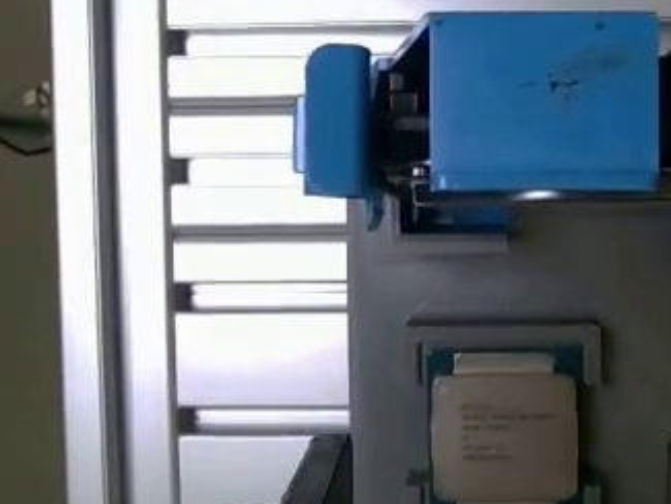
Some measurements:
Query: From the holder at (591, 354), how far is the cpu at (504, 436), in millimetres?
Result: about 34 mm
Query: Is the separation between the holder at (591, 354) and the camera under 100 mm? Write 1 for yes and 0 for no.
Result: 0
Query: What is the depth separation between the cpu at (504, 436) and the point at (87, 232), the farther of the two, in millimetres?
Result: about 36 mm
